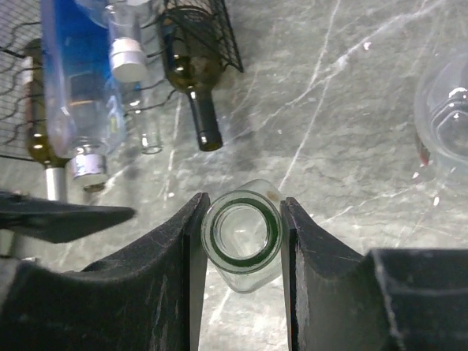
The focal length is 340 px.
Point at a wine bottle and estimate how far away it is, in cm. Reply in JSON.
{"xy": [192, 61], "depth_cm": 41.2}
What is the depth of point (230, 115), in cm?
45.8
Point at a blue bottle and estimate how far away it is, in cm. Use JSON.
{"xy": [84, 100], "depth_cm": 34.3}
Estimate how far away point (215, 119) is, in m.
0.405
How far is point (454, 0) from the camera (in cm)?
36.1
